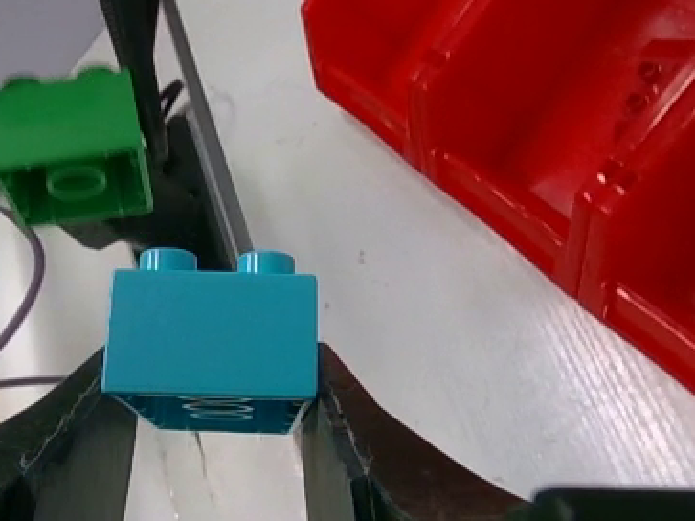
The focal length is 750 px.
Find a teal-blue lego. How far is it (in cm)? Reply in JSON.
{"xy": [213, 349], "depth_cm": 11.2}
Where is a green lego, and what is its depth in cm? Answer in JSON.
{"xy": [64, 140], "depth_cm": 15.3}
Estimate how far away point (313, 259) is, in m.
0.52
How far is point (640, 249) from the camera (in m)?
0.32
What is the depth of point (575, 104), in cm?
40.3
